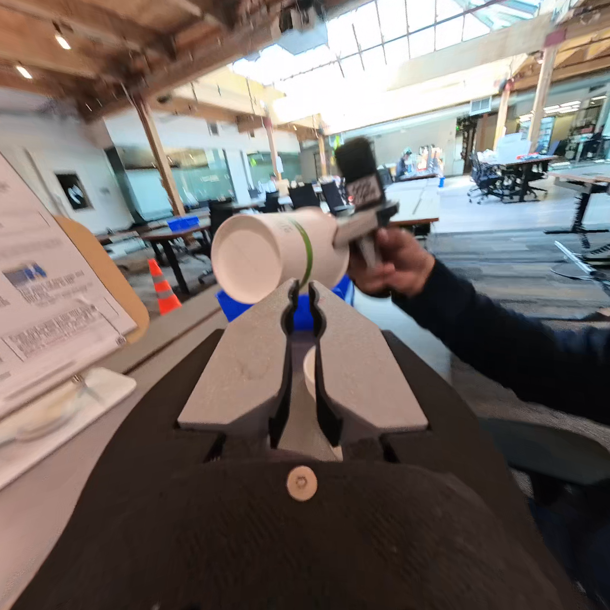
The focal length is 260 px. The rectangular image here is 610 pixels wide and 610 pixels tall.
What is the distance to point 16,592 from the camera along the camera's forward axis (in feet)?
0.775

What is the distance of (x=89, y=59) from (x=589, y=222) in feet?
25.831

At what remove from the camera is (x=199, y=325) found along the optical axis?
675 millimetres

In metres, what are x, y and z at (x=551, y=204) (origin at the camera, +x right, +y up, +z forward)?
(4.373, 1.777, 4.536)

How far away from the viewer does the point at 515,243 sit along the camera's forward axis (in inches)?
121.45

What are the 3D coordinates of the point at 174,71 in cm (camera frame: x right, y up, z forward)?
(-226.0, 404.5, 443.6)

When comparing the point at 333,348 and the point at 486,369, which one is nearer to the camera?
the point at 333,348

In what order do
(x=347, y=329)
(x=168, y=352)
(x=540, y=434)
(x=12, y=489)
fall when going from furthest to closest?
1. (x=168, y=352)
2. (x=540, y=434)
3. (x=12, y=489)
4. (x=347, y=329)

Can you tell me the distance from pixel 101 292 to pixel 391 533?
523 mm

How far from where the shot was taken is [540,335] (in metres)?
0.335

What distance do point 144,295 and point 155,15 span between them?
4008 millimetres

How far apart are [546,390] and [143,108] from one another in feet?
22.785

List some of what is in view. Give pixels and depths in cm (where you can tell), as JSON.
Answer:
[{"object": "blue bin", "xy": [303, 313]}, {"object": "instruction board", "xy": [49, 297], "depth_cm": 37.2}, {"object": "orange cone", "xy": [163, 290], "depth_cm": 194.2}]

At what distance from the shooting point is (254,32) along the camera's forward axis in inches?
144.44

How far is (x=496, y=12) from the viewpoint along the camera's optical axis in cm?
444.6

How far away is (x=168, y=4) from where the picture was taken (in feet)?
11.336

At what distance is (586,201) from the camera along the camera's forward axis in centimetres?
268.8

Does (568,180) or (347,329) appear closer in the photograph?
(347,329)
